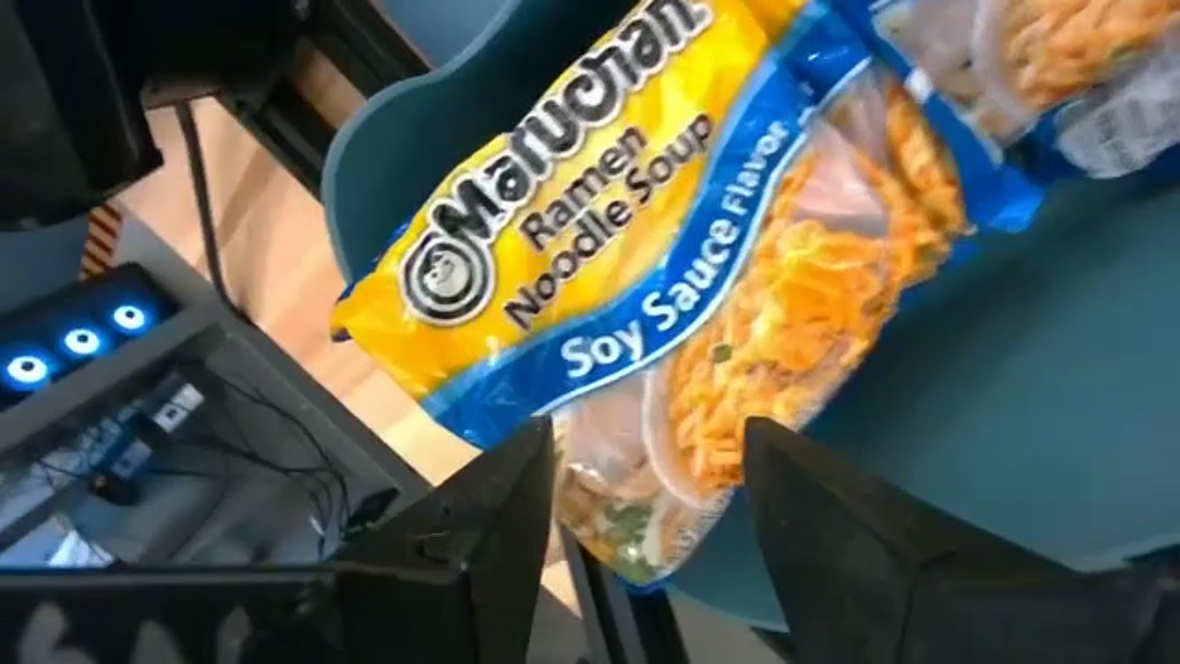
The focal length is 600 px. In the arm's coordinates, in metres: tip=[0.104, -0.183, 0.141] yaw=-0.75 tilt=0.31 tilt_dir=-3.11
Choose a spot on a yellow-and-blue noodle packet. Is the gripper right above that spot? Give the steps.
Yellow-and-blue noodle packet: at (637, 283)
Spot straight below the gripper: (676, 324)
Error right in the image ≈ -0.011 m
Error up in the image ≈ 0.009 m
Image right, in the arm's axes = (cos(yaw), sin(yaw)) = (cos(-0.75), sin(-0.75)) = (0.732, -0.682)
Image up, in the arm's axes = (-sin(yaw), cos(yaw)) = (0.682, 0.732)
Move = error right × image right + error up × image up = -0.011 × (0.732, -0.682) + 0.009 × (0.682, 0.732) = (-0.002, 0.014) m
Target = tip + move = (0.104, -0.183) + (-0.002, 0.014) = (0.102, -0.169) m
Distance to move = √((-0.002)² + 0.014²) = 0.014 m
Lined up (within 0.02 m)? 0.014 < 0.02, so yes
